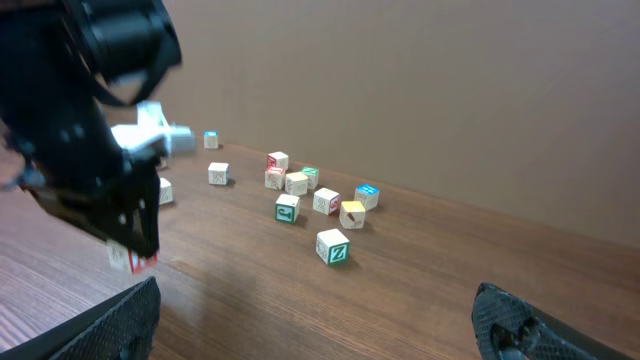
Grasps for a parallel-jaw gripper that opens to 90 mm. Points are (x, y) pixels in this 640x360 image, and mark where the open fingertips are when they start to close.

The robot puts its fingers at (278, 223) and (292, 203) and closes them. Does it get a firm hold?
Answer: Yes

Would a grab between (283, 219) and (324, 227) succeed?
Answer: No

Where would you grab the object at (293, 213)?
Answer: [[267, 211], [306, 216]]

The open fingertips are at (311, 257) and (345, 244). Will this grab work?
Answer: Yes

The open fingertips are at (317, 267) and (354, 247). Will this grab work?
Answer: Yes

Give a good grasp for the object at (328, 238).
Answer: [[310, 245], [351, 262]]

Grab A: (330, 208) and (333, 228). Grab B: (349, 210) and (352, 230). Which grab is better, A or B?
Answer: B

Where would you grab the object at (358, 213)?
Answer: [[326, 223], [378, 223]]

